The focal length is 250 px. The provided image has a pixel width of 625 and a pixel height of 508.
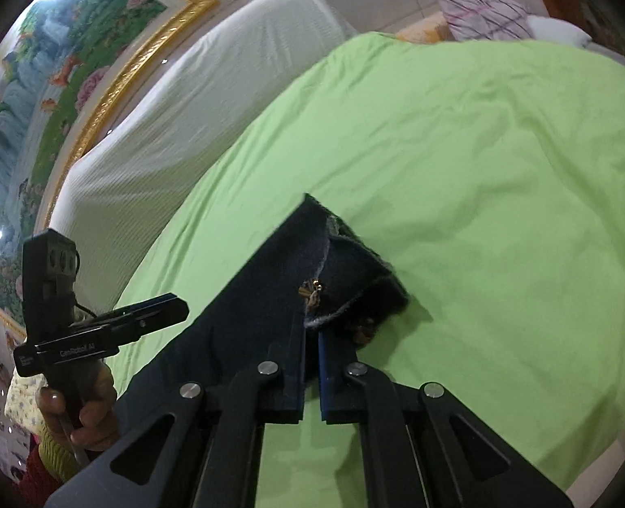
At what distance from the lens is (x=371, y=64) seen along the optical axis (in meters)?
0.358

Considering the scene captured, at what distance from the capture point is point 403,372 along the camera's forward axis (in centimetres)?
11.1

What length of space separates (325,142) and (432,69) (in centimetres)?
18.2

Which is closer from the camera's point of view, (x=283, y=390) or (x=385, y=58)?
(x=283, y=390)

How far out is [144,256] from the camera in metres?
0.630

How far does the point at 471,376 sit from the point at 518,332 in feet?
0.099

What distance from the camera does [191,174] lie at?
0.580 meters

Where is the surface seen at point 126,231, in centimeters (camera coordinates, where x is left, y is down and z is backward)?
(53.2, -6.7, -57.2)

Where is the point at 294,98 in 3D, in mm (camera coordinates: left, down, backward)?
(38, -327, -457)

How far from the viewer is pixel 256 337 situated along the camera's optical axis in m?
0.185

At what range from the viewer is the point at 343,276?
0.398 ft

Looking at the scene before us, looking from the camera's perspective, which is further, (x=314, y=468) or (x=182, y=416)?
(x=314, y=468)

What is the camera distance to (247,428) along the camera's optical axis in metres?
0.054

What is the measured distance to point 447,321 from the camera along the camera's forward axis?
0.362ft

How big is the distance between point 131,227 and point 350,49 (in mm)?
731

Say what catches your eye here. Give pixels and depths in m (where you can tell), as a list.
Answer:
- white ribbed upholstered headboard [157, 141]: 0.507 m
- gold-framed landscape painting [48, 88]

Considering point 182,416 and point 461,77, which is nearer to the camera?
point 182,416

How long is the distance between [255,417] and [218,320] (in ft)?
0.577
